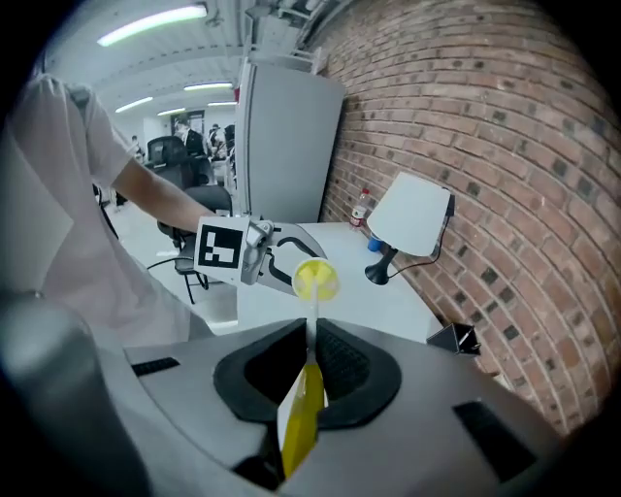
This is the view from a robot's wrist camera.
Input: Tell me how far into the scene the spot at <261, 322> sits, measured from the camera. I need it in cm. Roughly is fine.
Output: about 33 cm
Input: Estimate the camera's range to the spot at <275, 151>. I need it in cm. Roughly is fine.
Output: about 71 cm
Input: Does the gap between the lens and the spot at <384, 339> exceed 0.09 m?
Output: no
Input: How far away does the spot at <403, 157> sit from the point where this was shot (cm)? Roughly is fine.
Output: about 47 cm
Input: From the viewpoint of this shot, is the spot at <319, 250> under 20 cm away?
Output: no
